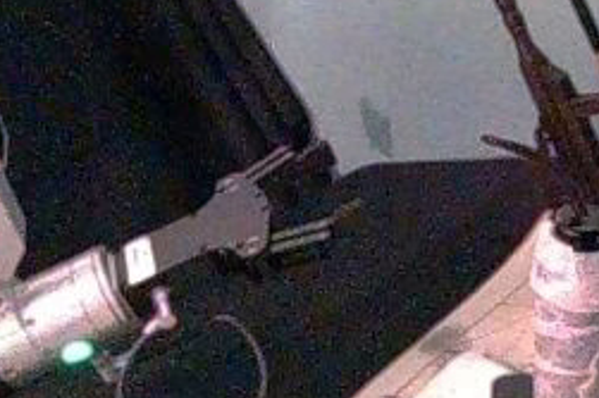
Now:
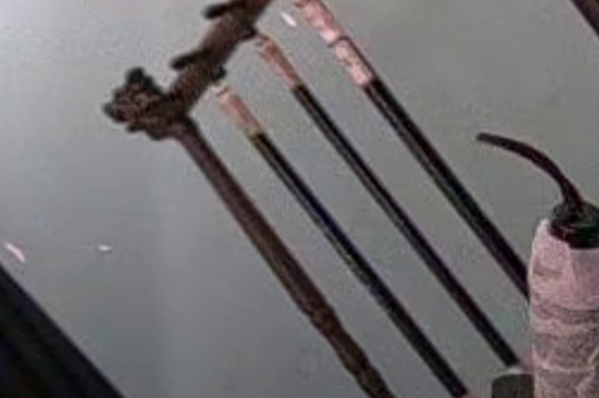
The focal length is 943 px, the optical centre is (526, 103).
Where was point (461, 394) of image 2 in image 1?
out of view
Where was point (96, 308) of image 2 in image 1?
out of view
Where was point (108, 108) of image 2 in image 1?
out of view
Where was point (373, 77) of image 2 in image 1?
out of view
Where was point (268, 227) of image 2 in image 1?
out of view
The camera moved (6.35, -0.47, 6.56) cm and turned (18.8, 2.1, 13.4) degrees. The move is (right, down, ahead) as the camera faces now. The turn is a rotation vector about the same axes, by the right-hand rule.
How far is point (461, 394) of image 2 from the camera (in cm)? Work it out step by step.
Match in image 1: out of view, so can't triangulate
Estimated depth ≈ 42.9 cm
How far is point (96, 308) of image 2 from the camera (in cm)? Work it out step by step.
Match in image 1: out of view, so can't triangulate
Estimated depth ≈ 94.8 cm
